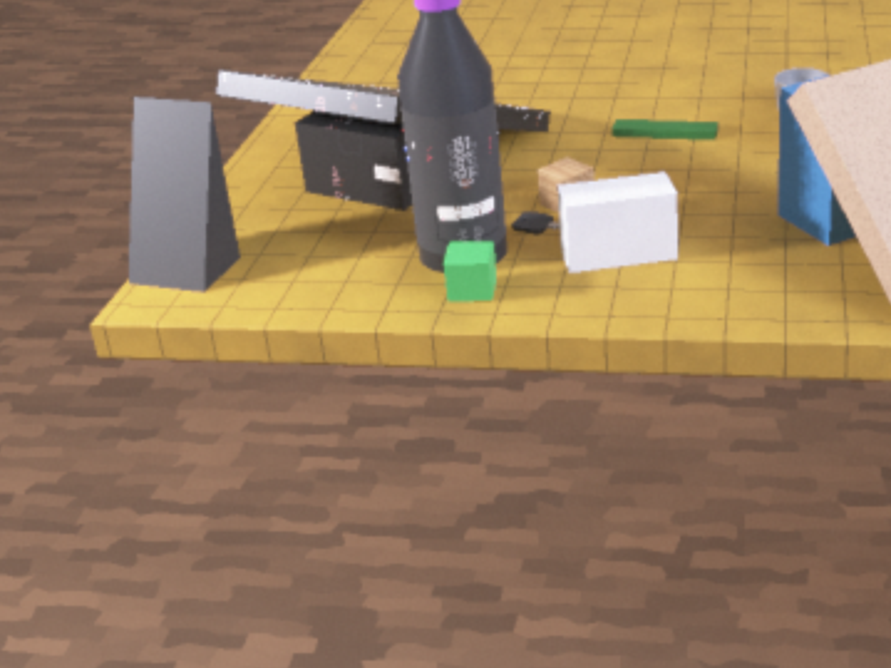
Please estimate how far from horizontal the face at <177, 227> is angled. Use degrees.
~67 degrees.
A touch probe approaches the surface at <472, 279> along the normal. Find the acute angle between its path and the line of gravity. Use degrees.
~90 degrees.
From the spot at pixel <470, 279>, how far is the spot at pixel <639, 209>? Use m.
~0.127 metres.
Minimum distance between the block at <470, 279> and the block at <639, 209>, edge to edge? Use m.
~0.051 metres.
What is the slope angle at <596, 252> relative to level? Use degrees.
~90 degrees.
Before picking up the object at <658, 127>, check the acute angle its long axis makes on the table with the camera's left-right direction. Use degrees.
~17 degrees.
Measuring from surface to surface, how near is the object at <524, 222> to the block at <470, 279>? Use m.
~0.072 metres.
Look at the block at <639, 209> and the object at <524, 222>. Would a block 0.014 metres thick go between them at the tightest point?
Yes.
